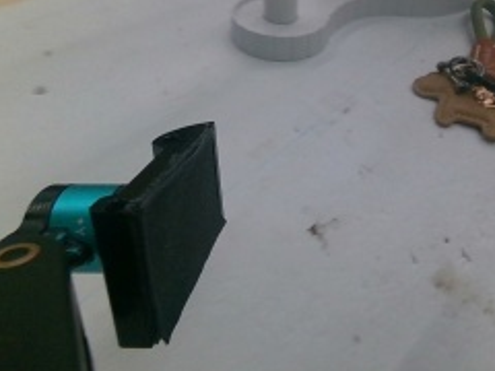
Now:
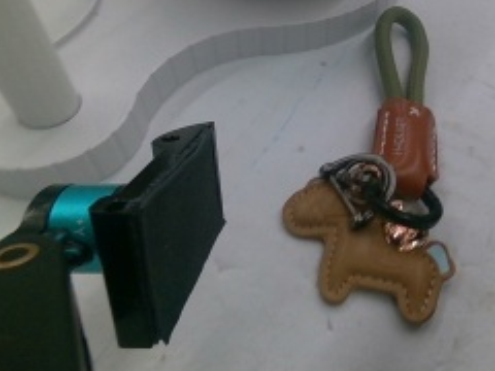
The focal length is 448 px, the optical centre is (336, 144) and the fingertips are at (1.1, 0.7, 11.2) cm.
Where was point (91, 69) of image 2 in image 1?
[300, 2]
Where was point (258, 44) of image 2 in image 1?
[395, 6]
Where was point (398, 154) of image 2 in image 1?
[486, 62]
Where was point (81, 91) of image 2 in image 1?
[298, 10]
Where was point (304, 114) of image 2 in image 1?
[424, 45]
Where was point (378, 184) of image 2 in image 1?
[474, 70]
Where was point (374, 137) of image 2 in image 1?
[470, 55]
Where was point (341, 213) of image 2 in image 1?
[448, 86]
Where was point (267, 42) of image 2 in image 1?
[400, 6]
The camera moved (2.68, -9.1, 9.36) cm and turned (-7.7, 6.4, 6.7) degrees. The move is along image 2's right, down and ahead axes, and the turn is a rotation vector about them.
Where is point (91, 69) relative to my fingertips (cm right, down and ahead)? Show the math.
Match in image 1: (300, 2)
Lens distortion: small
With the camera's turn undone = (300, 2) rotated by (7.7, -6.4, -6.7) degrees = (224, -62)
Disparity in x = 224 - 91 = 133 px
Pixels from centre = 224 - 336 = -112 px
Depth = (focal length × move right - pixels from centre × move ahead) / disparity = (448 × 2.68 - (-112) × 9.36) / 133 = (1200.64 - (-1048.32)) / 133 = 2248.96 / 133 = 16.9 cm
Right of the camera = (x - centre x) × depth / focal length = (91 - 336) × 16.9 / 448 = -9.2 cm
Down from the camera = (y - centre y) × depth / focal length = (69 - 144) × 16.9 / 448 = -2.8 cm
From the fingertips = (right, down, depth) - fingertips = (-9.2, -2.8, 16.9) - (1.1, 0.7, 11.2) = (-10.3, -3.5, 5.7) cm
Between the fingers? no
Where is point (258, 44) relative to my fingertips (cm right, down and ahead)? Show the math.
Match in image 1: (395, 6)
Lens distortion: small
With the camera's turn undone = (395, 6) rotated by (7.7, -6.4, -6.7) degrees = (326, -65)
Disparity in y = -65 - 44 = -109 px
Pixels from centre = -65 - 144 = -209 px
Depth = (focal length × move down - pixels from centre × move ahead) / disparity = (448 × (-9.1) - (-209) × 9.36) / (-109) = (-4076.8 - (-1956.24)) / (-109) = -2120.56 / (-109) = 19.5 cm
Right of the camera = (x - centre x) × depth / focal length = (258 - 336) × 19.5 / 448 = -3.4 cm
Down from the camera = (y - centre y) × depth / focal length = (44 - 144) × 19.5 / 448 = -4.4 cm
From the fingertips = (right, down, depth) - fingertips = (-3.4, -4.4, 19.5) - (1.1, 0.7, 11.2) = (-4.5, -5.1, 8.3) cm
Between the fingers? no
